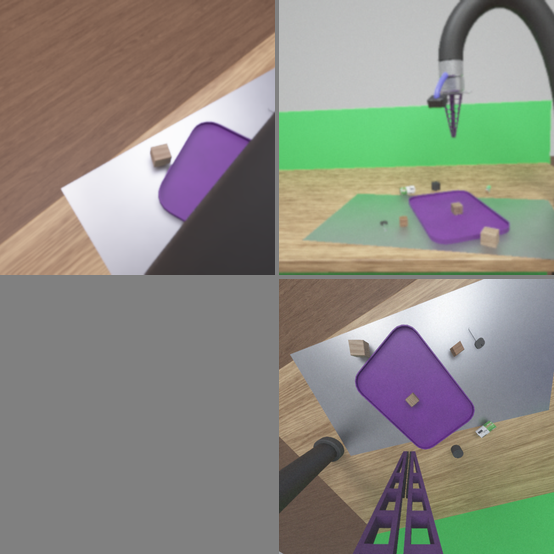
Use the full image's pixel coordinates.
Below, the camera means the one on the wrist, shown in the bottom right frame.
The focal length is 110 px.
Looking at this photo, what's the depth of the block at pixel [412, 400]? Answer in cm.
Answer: ~28.2cm
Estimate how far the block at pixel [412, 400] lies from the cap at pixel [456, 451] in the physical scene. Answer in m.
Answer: ~0.211m
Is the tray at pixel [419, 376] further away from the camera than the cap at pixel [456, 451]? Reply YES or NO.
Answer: NO
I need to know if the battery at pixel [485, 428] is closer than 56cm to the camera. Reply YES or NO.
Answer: YES
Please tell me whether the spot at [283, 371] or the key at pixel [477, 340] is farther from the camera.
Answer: the spot at [283, 371]
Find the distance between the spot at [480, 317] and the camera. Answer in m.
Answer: ~0.243m
